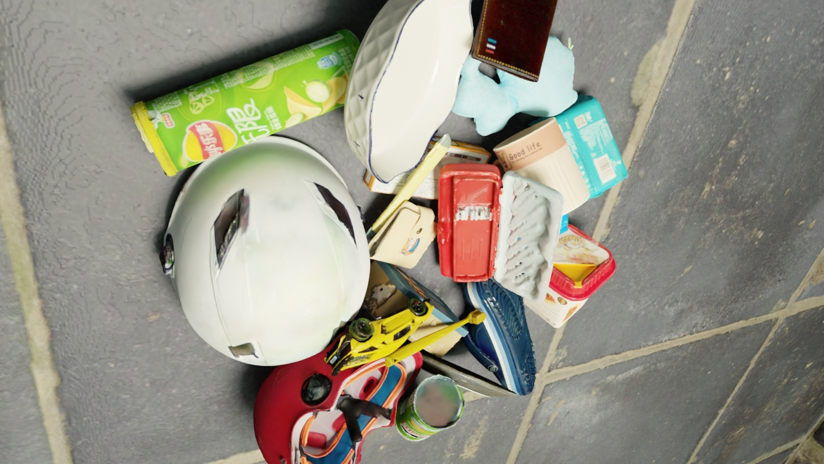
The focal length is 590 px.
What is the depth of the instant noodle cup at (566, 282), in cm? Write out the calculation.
Edge pixels: (598, 241), (540, 317)
Physical size across the view ≈ 14.6 cm
Apparent size = √((598 - 540)² + (317 - 241)²) = 96 px
Depth = focal length × physical size / apparent size = 590 × 14.6 / 96 = 89.7 cm
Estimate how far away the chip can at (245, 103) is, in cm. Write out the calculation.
Edge pixels: (134, 123), (360, 43)
Physical size across the view ≈ 22.9 cm
Apparent size = √((360 - 134)² + (123 - 43)²) = 240 px
Depth = focal length × physical size / apparent size = 590 × 22.9 / 240 = 56.3 cm
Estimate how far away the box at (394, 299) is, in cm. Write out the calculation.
Edge pixels: (370, 264), (466, 334)
Physical size across the view ≈ 16.3 cm
Apparent size = √((466 - 370)² + (334 - 264)²) = 119 px
Depth = focal length × physical size / apparent size = 590 × 16.3 / 119 = 80.8 cm
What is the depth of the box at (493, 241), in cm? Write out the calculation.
Edge pixels: (510, 171), (511, 292)
Physical size across the view ≈ 15.3 cm
Apparent size = √((511 - 510)² + (292 - 171)²) = 121 px
Depth = focal length × physical size / apparent size = 590 × 15.3 / 121 = 74.6 cm
